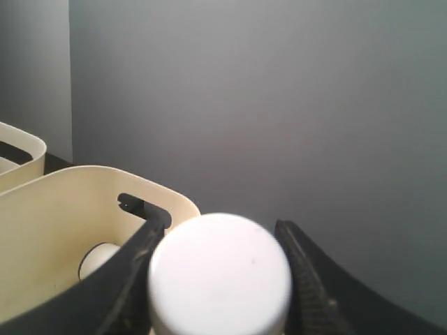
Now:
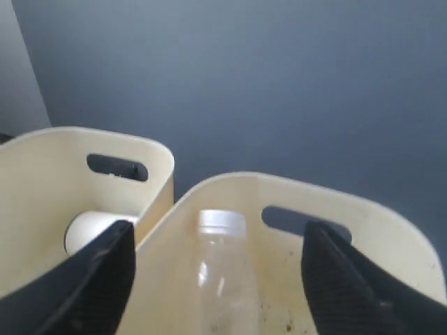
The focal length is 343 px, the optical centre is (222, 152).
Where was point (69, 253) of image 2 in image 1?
[81, 278]
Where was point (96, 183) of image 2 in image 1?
[120, 219]
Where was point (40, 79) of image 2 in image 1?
[75, 102]
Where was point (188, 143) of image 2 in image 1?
[197, 189]
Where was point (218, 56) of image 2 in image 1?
[243, 120]
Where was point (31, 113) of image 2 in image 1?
[57, 130]
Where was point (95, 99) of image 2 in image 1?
[121, 131]
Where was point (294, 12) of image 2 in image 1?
[319, 99]
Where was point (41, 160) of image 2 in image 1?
[80, 190]
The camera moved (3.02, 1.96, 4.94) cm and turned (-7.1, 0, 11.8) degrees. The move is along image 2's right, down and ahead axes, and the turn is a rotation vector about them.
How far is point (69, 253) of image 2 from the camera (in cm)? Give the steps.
Same point in image 1: (81, 278)
Lens distortion: small
Corrected for the turn = (81, 278) rotated by (7.1, 0, -11.8) degrees = (110, 257)
Parallax in x = 110 - 69 = 41 px
Pixels from centre = 110 - 222 = -112 px
Depth = (focal length × move right - pixels from centre × move ahead) / parallax = (343 × 3.02 - (-112) × 4.94) / 41 = (1035.86 - (-553.28)) / 41 = 1589.14 / 41 = 38.8 cm
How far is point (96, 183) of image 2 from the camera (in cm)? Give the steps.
Same point in image 1: (120, 219)
Lens distortion: small
Corrected for the turn = (120, 219) rotated by (7.1, 0, -11.8) degrees = (133, 195)
Parallax in x = 133 - 96 = 37 px
Pixels from centre = 133 - 222 = -89 px
Depth = (focal length × move right - pixels from centre × move ahead) / parallax = (343 × 3.02 - (-89) × 4.94) / 37 = (1035.86 - (-439.66)) / 37 = 1475.52 / 37 = 39.9 cm
